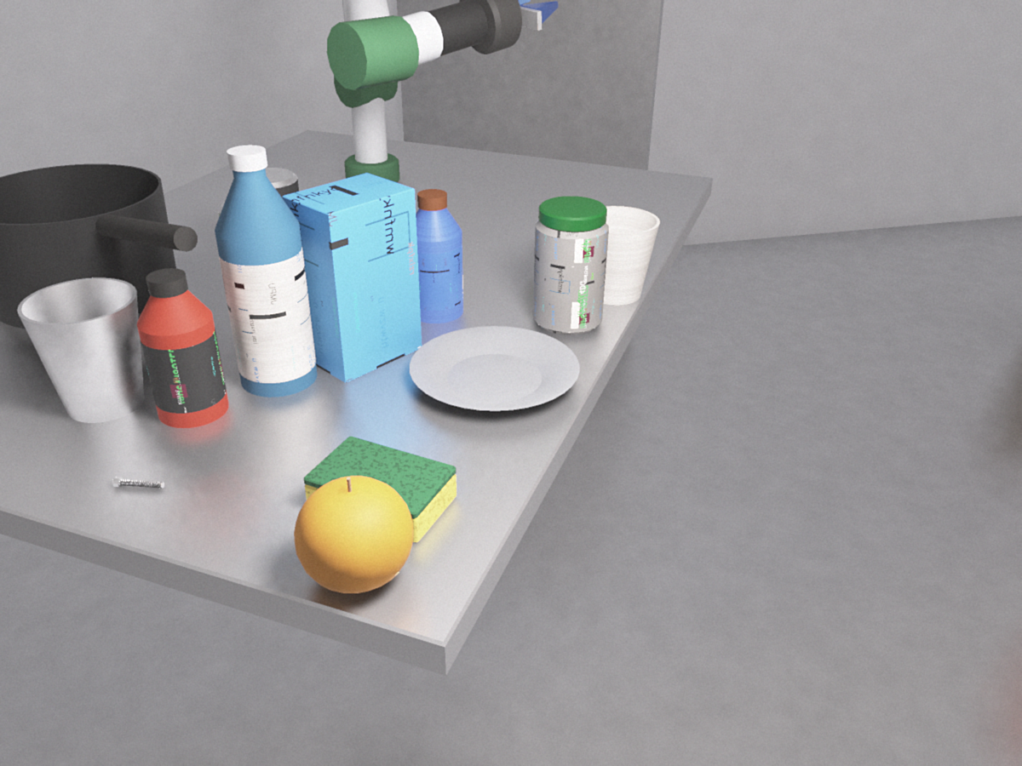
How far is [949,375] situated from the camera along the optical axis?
104.06 inches

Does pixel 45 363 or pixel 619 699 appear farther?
pixel 619 699

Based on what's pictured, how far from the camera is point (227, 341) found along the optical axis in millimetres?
868

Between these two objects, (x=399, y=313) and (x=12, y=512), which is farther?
(x=399, y=313)

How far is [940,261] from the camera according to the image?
11.226ft

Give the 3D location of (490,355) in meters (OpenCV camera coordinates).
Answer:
(-0.020, -0.027, 0.842)

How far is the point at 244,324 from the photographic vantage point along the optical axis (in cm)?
74.4

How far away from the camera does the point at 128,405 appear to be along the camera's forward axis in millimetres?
747

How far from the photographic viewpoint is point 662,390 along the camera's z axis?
2549 millimetres

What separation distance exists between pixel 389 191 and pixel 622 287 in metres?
0.294

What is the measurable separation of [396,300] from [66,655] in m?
1.294

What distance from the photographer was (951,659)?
1.688m

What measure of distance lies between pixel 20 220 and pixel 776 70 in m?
2.937

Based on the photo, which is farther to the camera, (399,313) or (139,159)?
(139,159)

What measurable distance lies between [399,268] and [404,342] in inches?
3.08

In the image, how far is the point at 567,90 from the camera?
99.58 inches

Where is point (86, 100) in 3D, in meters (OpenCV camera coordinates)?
(-1.350, -0.898, 2.736)
